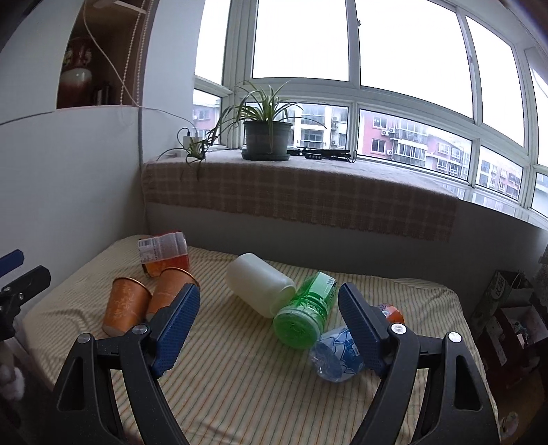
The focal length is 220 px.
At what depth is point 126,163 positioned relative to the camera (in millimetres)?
541

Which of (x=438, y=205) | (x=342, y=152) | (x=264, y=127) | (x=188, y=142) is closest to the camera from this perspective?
(x=438, y=205)

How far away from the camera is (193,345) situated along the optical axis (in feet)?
0.812

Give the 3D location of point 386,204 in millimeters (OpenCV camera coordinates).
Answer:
(267, -45, 462)

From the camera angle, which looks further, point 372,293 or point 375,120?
point 375,120

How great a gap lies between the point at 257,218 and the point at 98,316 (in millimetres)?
433

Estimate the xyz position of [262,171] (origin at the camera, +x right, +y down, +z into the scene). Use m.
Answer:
(-0.028, -0.124, 0.514)

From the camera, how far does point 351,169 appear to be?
0.552 meters

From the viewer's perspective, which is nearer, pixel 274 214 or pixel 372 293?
pixel 372 293

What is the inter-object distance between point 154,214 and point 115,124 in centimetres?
33.1

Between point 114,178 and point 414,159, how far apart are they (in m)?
1.458

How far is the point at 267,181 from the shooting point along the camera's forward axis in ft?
1.705

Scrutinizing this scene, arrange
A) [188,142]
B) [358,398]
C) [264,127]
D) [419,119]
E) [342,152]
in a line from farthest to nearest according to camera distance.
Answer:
[419,119], [342,152], [188,142], [264,127], [358,398]

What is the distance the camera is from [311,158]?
29.60 inches

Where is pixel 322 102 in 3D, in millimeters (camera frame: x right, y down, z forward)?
(280, -685, 1071)

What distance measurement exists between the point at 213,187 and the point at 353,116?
944 millimetres

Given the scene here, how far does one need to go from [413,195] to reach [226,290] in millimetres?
465

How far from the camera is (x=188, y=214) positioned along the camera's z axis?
60.9 centimetres

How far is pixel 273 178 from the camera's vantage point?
0.513m

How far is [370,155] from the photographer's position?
1.134m

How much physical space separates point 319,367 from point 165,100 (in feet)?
2.842

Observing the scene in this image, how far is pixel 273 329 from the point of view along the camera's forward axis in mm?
291

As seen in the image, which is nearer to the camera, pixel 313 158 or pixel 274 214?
pixel 274 214
